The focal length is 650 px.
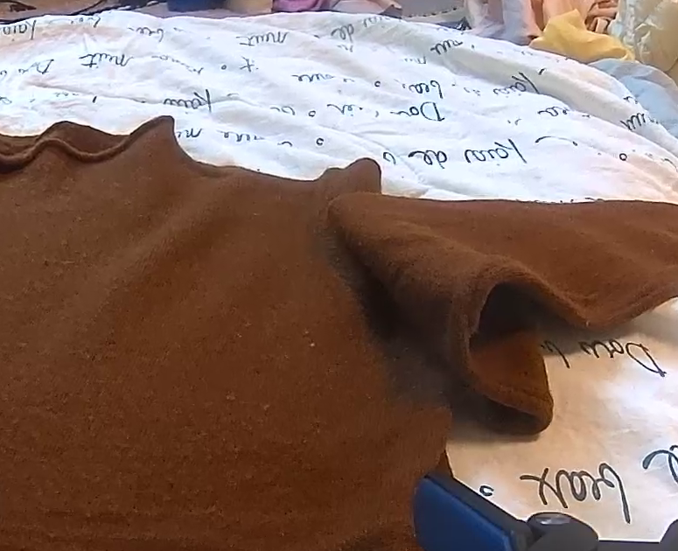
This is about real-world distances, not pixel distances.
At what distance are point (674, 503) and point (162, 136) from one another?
32.6cm

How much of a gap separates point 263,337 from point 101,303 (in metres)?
0.070

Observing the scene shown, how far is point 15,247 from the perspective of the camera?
0.283 meters

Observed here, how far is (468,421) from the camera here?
0.224 metres

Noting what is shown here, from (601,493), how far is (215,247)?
0.193m

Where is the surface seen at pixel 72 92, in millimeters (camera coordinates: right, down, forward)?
(-194, -141, 448)

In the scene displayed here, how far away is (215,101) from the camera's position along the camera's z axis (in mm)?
445

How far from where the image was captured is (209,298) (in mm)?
261

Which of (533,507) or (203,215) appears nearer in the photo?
(533,507)

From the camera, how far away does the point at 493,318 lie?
0.757ft

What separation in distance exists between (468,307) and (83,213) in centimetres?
20.3

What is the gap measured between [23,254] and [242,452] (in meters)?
0.155

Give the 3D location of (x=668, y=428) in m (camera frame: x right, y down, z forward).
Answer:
(0.128, 0.054, 0.222)

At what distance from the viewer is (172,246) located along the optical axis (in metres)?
0.291

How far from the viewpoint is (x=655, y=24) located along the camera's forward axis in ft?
2.118

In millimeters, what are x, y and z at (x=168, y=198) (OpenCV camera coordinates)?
(-87, -40, 330)

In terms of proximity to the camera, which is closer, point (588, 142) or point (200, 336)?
point (200, 336)

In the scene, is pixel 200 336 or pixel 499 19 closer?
pixel 200 336

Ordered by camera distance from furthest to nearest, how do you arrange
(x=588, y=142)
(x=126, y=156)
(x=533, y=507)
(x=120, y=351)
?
(x=588, y=142) → (x=126, y=156) → (x=120, y=351) → (x=533, y=507)

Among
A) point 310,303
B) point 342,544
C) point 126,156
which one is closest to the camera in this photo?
point 342,544

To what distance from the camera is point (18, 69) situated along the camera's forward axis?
478 mm

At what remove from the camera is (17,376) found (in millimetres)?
215

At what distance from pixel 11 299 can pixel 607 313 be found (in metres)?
0.251
